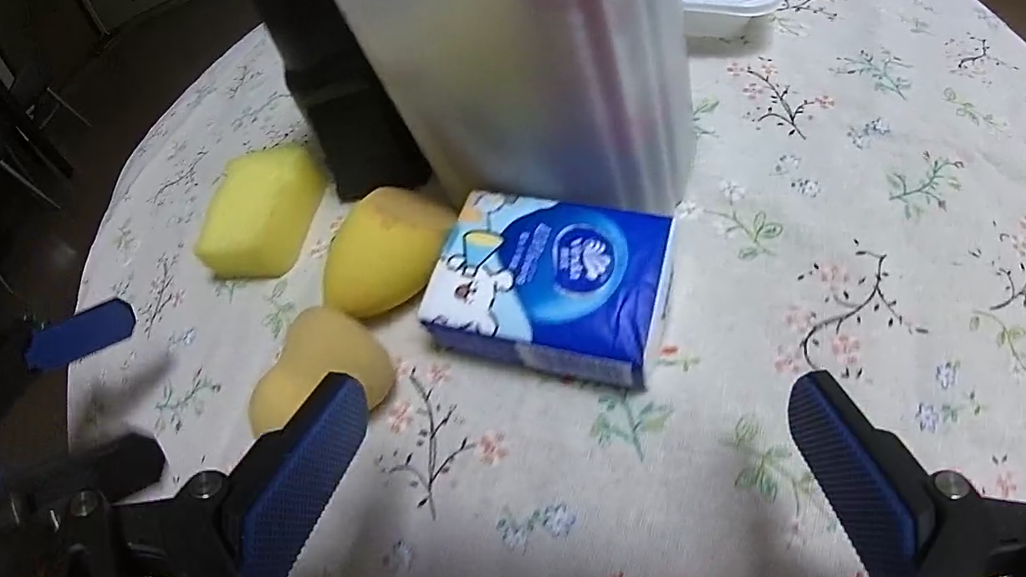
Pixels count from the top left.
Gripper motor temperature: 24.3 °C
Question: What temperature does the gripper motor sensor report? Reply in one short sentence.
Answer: The gripper motor temperature is 24.3 °C.

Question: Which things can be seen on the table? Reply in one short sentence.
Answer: On the floral tablecloth are a blue pack, three yellowish sponge-like objects, a dark object, a translucent container or bag, and part of a white tray-like item.

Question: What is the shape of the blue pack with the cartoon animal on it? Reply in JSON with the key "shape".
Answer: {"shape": "rectangular"}

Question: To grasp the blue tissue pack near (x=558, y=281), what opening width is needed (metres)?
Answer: 0.074

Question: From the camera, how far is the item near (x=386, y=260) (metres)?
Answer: 0.166

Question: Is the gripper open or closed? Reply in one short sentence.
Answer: The gripper is open.

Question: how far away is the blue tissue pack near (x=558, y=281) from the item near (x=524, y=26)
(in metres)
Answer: 0.073

